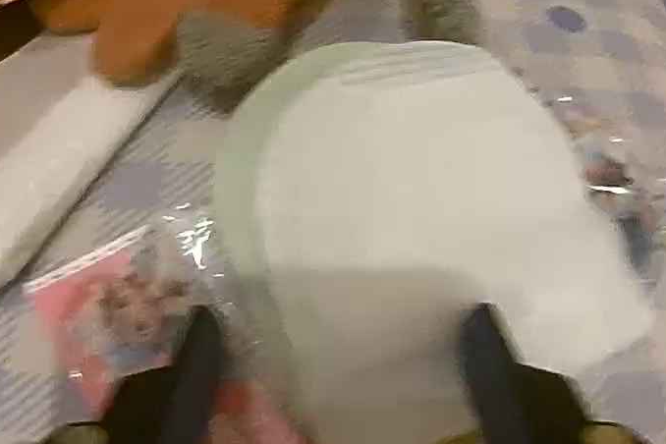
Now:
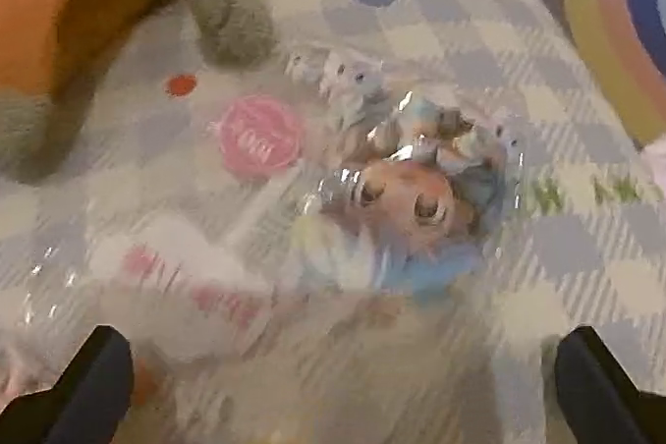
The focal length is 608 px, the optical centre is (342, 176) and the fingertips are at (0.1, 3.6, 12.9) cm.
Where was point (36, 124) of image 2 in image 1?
[257, 58]
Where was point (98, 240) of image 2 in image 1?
[281, 185]
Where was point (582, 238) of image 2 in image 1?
out of view
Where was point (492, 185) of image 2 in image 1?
[656, 215]
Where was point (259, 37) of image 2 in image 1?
[474, 34]
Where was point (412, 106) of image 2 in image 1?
[593, 134]
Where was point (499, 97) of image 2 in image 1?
[664, 140]
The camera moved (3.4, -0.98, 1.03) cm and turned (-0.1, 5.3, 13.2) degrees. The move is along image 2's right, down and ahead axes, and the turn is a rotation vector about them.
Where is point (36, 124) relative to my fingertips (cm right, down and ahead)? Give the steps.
Match in image 1: (257, 58)
Lens distortion: too large to triangulate
Depth by eye ≈ 13.5 cm
Right of the camera ≈ -7.5 cm
Down from the camera ≈ -1.3 cm
From the fingertips = (right, down, depth) - fingertips = (-7.5, -1.3, 13.5) - (0.1, 3.6, 12.9) = (-7.6, -4.9, 0.6) cm
Would the fingertips close on that exact spot? no
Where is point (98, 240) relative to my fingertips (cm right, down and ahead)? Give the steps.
Match in image 1: (281, 185)
Lens distortion: too large to triangulate
Depth by eye ≈ 14.0 cm
Right of the camera ≈ -6.0 cm
Down from the camera ≈ 1.6 cm
From the fingertips = (right, down, depth) - fingertips = (-6.0, 1.6, 14.0) - (0.1, 3.6, 12.9) = (-6.1, -2.0, 1.1) cm
Would the fingertips close on that exact spot? no
